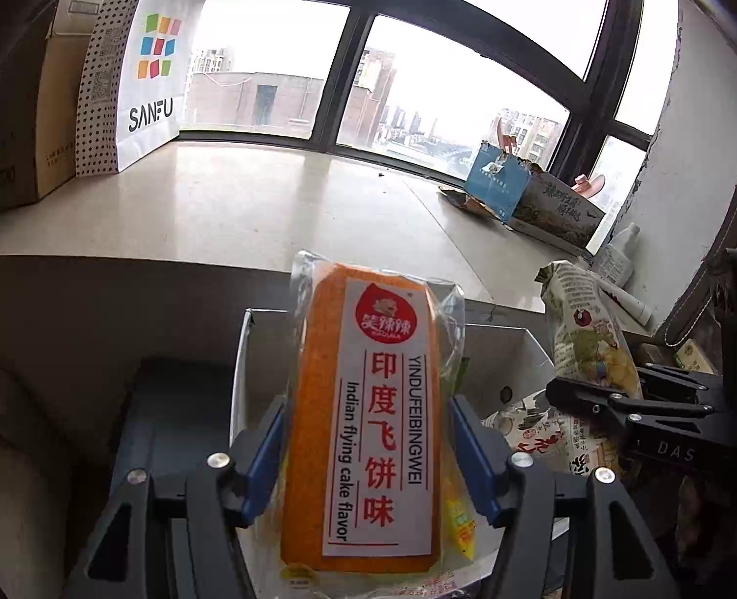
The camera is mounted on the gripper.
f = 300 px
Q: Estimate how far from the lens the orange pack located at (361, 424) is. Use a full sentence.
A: From the viewpoint of this photo, the orange pack located at (361, 424) is 0.092 m away.
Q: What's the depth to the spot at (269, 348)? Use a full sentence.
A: Judging by eye, the spot at (269, 348) is 0.236 m from the camera.
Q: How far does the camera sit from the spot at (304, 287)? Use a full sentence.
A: The camera sees the spot at (304, 287) at a depth of 0.129 m.
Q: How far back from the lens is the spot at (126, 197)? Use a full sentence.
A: Seen from the camera, the spot at (126, 197) lies at a depth of 0.285 m.
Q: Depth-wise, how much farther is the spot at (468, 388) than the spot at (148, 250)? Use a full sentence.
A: Along the optical axis, the spot at (468, 388) lies beyond the spot at (148, 250) by 0.114 m.
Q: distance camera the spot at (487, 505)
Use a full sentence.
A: Along the camera's viewing axis, the spot at (487, 505) is 0.061 m out.
